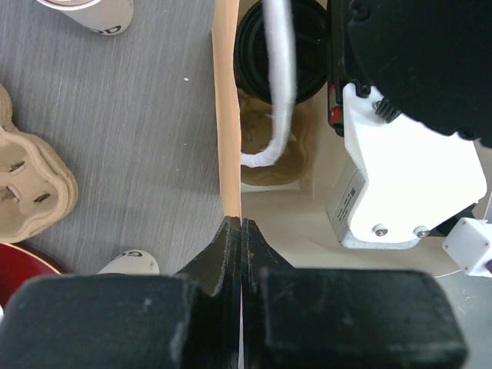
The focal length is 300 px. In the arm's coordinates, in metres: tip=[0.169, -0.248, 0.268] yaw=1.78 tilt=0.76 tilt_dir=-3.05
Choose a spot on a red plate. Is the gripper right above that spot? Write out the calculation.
Red plate: at (23, 263)
Where the gripper would land: (221, 176)
Gap right in the image ≈ -0.243 m
Gap up in the image ≈ -0.102 m
Image right, in the arm's axes = (cos(yaw), sin(yaw)) = (cos(1.78), sin(1.78)) = (-0.208, 0.978)
Image up, in the arm's axes = (-sin(yaw), cos(yaw)) = (-0.978, -0.208)
Move = gap right × image right + gap up × image up = -0.243 × (-0.208, 0.978) + (-0.102) × (-0.978, -0.208) = (0.150, -0.216) m
New position = tip + move = (0.169, -0.248) + (0.150, -0.216) = (0.319, -0.464) m
Length of the move = √(0.150² + (-0.216)²) = 0.263 m
Lined up (within 0.02 m)? 0.263 ≥ 0.02, so no
